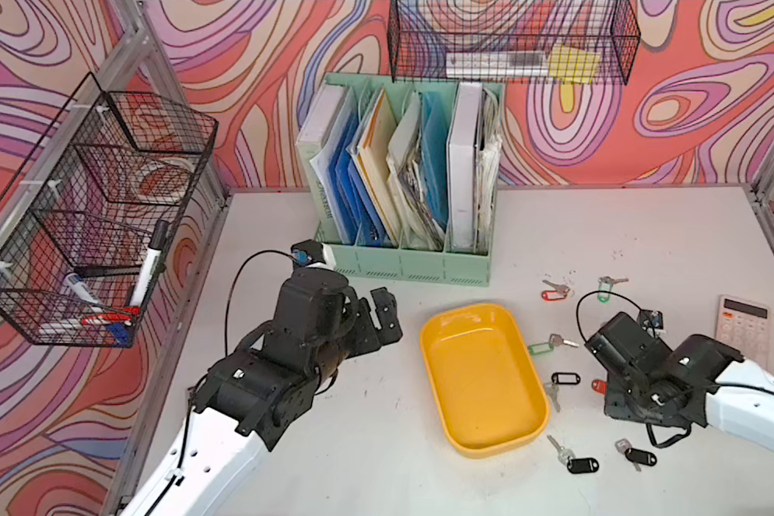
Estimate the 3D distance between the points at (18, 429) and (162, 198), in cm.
34.2
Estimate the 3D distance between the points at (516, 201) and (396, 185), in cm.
35.8
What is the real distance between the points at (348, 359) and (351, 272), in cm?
42.7
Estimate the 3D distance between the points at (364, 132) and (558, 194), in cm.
49.1
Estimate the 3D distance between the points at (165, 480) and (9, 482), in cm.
42.5
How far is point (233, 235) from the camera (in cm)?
118.6
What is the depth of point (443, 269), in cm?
104.0
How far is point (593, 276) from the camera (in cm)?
107.6
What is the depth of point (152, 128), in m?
0.988
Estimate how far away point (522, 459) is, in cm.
86.9
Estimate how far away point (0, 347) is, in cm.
69.2
